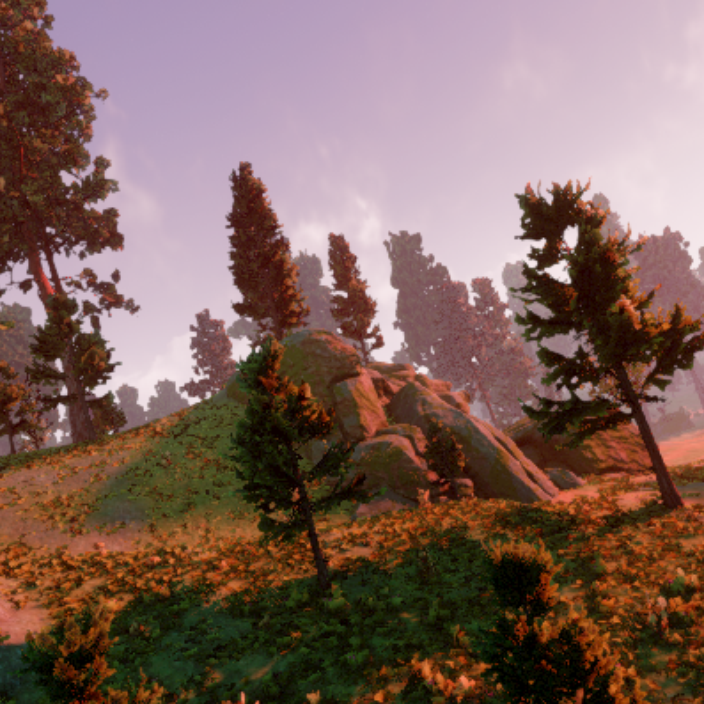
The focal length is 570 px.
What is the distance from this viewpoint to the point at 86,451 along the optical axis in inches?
1168

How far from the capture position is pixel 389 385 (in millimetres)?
35171

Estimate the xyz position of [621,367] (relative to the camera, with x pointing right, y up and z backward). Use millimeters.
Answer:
(8547, -561, -17160)

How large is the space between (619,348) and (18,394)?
3564cm

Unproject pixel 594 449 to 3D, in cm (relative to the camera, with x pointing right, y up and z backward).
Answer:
(1405, -571, -3098)

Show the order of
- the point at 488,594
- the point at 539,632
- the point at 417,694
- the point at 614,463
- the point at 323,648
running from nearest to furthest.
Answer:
the point at 539,632 < the point at 417,694 < the point at 323,648 < the point at 488,594 < the point at 614,463

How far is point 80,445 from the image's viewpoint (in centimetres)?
3125

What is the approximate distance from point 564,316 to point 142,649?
16.2 m

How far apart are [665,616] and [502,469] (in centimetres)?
1780

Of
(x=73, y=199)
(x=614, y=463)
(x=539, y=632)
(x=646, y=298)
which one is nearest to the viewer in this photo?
(x=539, y=632)

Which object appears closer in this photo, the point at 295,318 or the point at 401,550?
the point at 401,550

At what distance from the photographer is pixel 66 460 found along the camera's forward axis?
96.4ft

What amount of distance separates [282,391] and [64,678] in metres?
9.61

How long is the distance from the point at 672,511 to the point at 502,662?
522 inches

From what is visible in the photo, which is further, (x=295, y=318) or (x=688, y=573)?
(x=295, y=318)

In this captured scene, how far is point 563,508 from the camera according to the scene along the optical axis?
64.5 ft

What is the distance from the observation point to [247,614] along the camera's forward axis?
12367mm

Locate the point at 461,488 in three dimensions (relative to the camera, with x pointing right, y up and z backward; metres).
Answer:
(5.31, -6.60, -26.06)

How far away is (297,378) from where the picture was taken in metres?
29.6

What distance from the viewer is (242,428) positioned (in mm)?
13320

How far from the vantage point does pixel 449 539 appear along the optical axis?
16.1 m

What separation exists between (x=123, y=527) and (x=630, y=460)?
26996 millimetres
